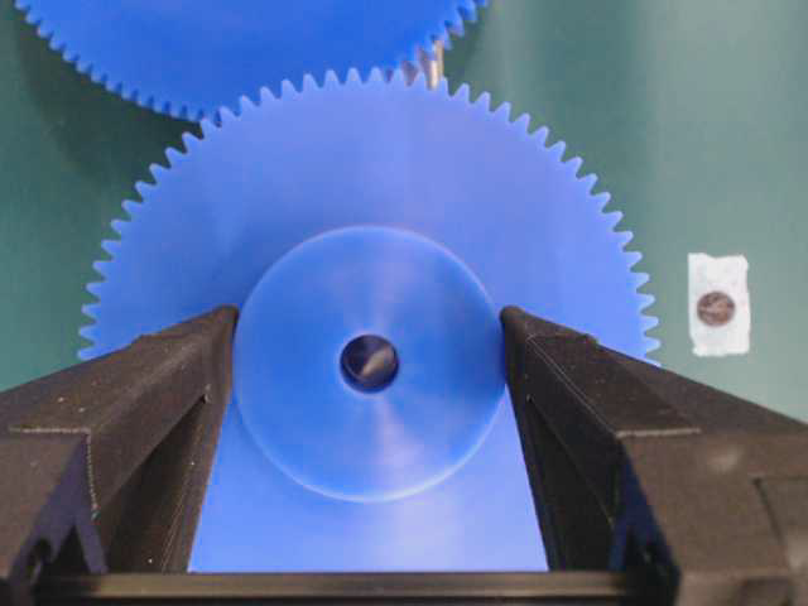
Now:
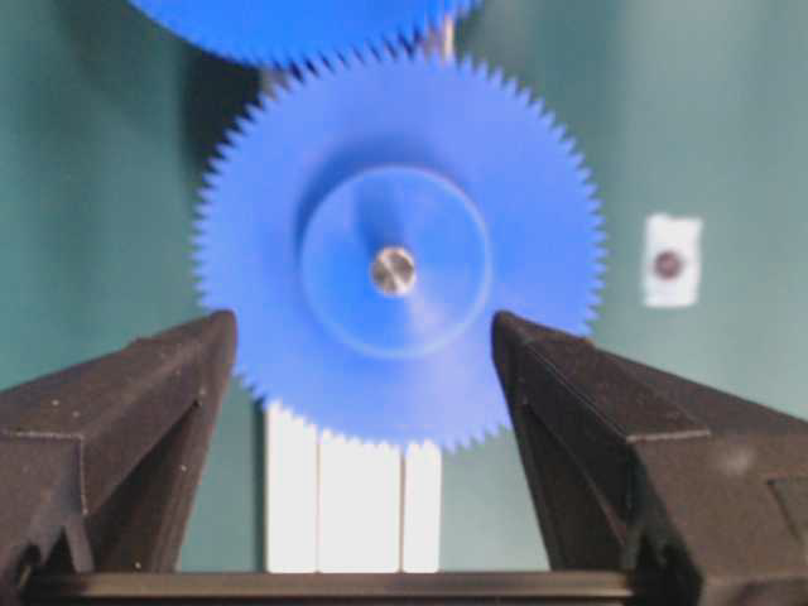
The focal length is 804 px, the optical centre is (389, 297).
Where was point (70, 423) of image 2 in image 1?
on the gripper
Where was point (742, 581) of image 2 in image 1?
on the gripper
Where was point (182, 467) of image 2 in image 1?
on the gripper
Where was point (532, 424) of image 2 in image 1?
on the gripper
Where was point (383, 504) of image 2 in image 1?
hidden
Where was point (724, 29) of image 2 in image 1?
out of view
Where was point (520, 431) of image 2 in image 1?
on the gripper
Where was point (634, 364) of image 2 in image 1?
on the gripper
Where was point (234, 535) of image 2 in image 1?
hidden
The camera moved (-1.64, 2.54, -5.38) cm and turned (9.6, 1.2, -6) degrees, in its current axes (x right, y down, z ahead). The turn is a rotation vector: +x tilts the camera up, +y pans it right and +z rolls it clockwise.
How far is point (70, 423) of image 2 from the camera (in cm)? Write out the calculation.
In image 1: it moves with the camera, so can't triangulate
Depth by eye ≈ 9.7 cm
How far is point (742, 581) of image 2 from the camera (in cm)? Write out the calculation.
In image 1: it moves with the camera, so can't triangulate
Depth by eye ≈ 8.6 cm
